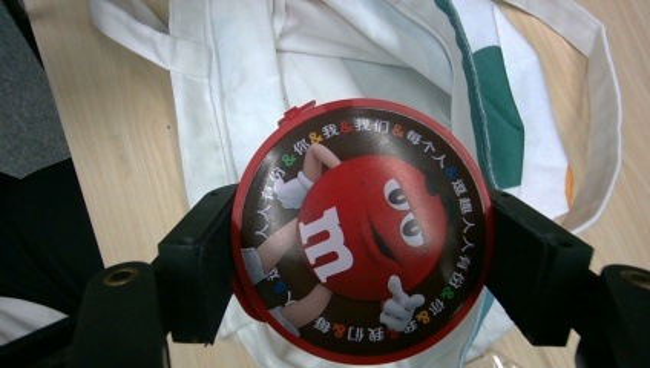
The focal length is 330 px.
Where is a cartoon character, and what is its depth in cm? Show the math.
Position in the image: (367, 229)
Endpoints: (321, 313), (372, 155)
Size in the image = sqrt((372 - 321)^2 + (313 - 155)^2) = 166 px
Actual size: about 4.0 cm
Distance from the camera = focal length * actual size / size in the image = 330 * 4.0 / 166 = 8.0 cm
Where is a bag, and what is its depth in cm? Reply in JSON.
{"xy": [258, 57], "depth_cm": 26.4}
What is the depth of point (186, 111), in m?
0.24
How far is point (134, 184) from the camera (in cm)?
26.7
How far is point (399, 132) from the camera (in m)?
0.08
